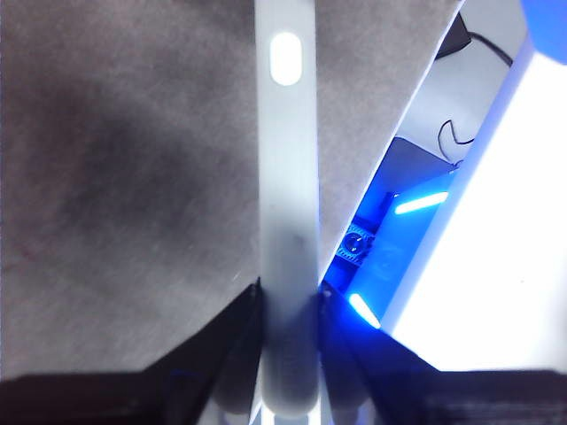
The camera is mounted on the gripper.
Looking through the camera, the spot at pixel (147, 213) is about 22 cm away.
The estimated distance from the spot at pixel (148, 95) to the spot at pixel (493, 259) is 22 cm.
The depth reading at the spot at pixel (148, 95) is 22 cm.
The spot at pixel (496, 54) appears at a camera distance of 106 cm.
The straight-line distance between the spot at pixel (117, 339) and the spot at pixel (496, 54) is 116 cm.
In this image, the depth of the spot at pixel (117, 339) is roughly 22 cm.
